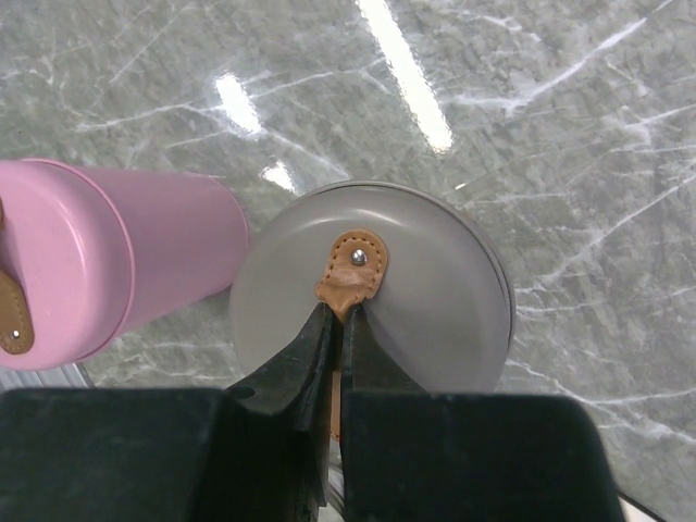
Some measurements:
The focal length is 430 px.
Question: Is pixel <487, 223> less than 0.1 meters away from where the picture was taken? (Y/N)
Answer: N.

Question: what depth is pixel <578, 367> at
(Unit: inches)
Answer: It's 12.6 inches away.

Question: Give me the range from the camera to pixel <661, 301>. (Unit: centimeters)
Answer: Approximately 30.3 centimeters.

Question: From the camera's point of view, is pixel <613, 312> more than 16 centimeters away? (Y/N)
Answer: Y.

